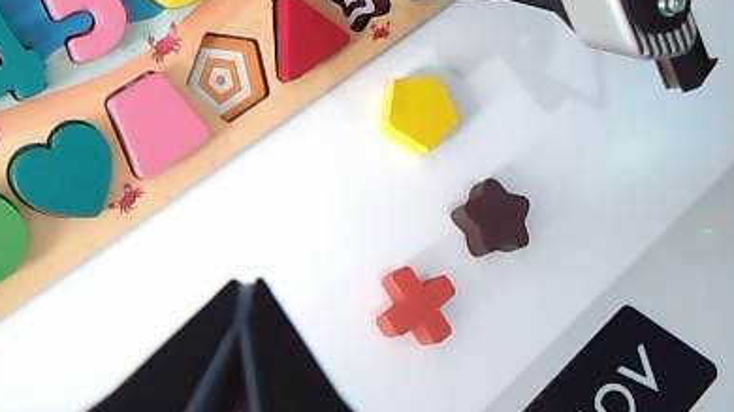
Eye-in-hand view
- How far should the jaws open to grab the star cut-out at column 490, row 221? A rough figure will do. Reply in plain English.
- Around 0.03 meters across.
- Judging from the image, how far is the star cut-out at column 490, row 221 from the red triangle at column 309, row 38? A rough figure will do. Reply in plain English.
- That's roughly 0.11 meters.
